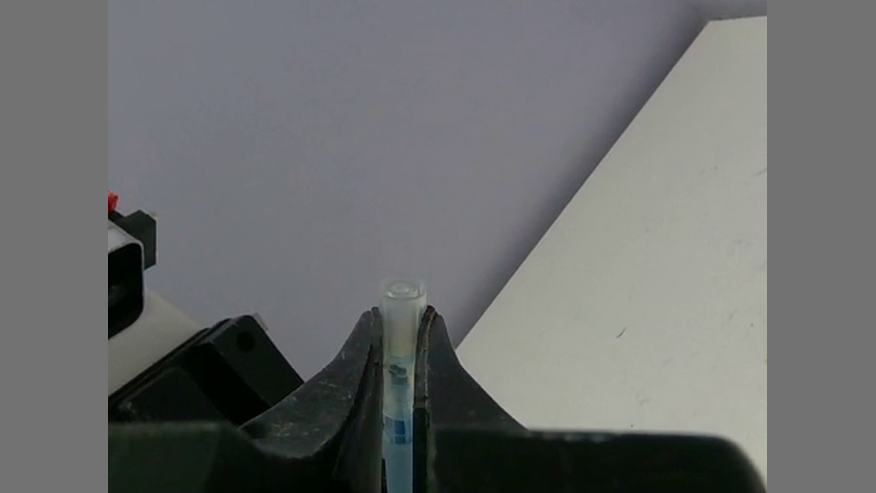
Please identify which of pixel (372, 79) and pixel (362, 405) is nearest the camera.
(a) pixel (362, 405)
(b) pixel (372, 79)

a

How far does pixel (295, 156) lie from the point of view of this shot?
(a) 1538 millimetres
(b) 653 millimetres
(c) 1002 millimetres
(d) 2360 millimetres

b

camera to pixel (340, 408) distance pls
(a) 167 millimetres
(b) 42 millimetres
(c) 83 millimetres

c

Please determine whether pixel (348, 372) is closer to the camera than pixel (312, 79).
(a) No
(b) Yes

b

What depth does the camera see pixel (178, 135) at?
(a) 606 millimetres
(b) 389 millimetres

a

